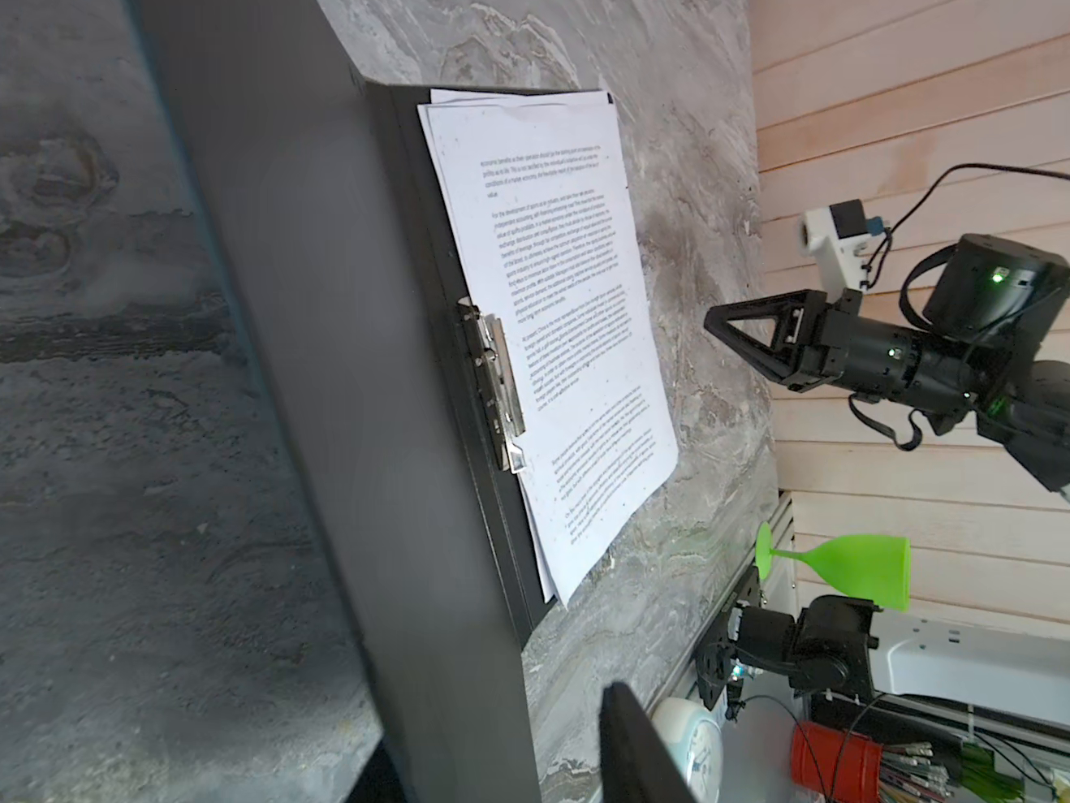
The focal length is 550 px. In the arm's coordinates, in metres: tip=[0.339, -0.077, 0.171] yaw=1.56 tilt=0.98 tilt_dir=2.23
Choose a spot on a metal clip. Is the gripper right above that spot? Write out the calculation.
Metal clip: at (486, 333)
Going straight down, the gripper lands at: (176, 580)
Offset right in the image ≈ 0.153 m
Offset up in the image ≈ 0.106 m
Image right, in the arm's axes = (cos(yaw), sin(yaw)) = (cos(1.56), sin(1.56)) = (0.011, 1.000)
Image up, in the arm's axes = (-sin(yaw), cos(yaw)) = (-1.000, 0.011)
Move = offset right · image right + offset up · image up = 0.153 · (0.011, 1.000) + 0.106 · (-1.000, 0.011) = (-0.104, 0.154) m
New position = tip + move = (0.339, -0.077) + (-0.104, 0.154) = (0.235, 0.077) m
Length of the move = √((-0.104)² + 0.154²) = 0.186 m
Lined up (within 0.02 m)? 0.186 ≥ 0.02, so no
